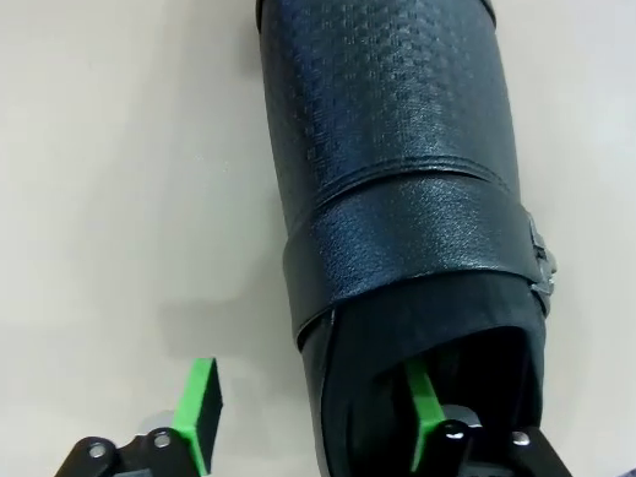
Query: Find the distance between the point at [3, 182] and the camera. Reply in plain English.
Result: The camera is 156 mm from the point at [3, 182].
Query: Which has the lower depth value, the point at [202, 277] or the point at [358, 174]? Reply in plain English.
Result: Going with the point at [358, 174].
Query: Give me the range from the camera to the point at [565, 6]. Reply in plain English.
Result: 163 mm, roughly.
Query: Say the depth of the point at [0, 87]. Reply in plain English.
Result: The depth is 145 mm.
